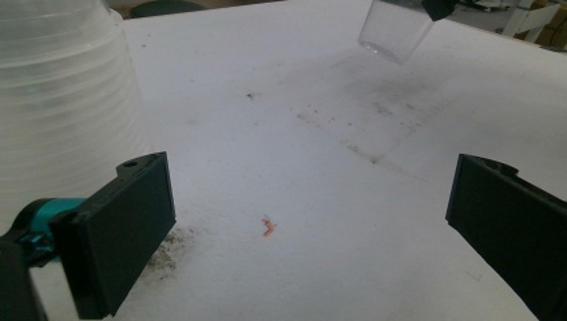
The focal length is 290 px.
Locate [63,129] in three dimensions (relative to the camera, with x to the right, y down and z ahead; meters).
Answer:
(-0.075, -0.010, 0.098)

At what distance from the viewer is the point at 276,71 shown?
0.971 feet

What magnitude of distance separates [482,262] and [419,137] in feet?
0.360

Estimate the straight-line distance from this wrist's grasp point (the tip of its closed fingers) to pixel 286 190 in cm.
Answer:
5.4

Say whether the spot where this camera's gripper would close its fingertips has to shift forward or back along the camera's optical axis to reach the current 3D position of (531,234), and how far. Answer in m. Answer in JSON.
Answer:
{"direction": "back", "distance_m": 0.045}

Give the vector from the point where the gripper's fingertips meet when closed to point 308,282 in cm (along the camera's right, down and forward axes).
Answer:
(0.0, 4.6, 1.0)

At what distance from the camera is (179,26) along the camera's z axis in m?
0.376

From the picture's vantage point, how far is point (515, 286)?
0.071 meters

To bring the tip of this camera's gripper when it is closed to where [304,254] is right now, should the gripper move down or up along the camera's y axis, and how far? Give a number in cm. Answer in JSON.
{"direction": "down", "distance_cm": 3.7}

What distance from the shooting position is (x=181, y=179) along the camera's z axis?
6.41 inches

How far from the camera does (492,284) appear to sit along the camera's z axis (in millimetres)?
131

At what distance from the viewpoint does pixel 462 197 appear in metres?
0.092

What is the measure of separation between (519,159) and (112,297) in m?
0.265

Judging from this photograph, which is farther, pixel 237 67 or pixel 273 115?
pixel 237 67

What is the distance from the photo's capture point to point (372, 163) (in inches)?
7.56

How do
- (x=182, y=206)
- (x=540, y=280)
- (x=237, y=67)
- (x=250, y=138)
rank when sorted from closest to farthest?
(x=540, y=280) → (x=182, y=206) → (x=250, y=138) → (x=237, y=67)

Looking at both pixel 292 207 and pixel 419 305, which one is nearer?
pixel 419 305

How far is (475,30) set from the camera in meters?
0.574

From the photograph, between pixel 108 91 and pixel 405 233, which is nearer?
pixel 108 91

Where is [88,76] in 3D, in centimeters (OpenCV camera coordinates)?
(-6.5, -2.8, 9.7)

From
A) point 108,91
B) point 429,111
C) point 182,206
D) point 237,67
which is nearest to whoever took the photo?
point 108,91

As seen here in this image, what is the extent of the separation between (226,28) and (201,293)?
360 mm

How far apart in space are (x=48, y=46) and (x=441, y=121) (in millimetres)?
265

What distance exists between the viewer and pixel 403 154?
205mm

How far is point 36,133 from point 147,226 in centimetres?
5.5

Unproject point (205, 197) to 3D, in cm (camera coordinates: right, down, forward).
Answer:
(-4.1, 2.0, 15.5)

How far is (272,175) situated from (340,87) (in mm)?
149
